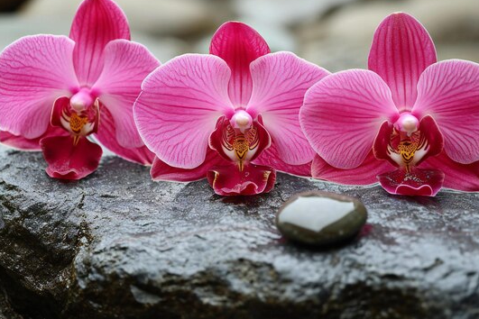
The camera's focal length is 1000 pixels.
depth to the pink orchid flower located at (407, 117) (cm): 43
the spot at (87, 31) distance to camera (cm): 46
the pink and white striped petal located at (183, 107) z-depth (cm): 45
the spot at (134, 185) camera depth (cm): 46
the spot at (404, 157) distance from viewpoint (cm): 44
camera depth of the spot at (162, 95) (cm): 44
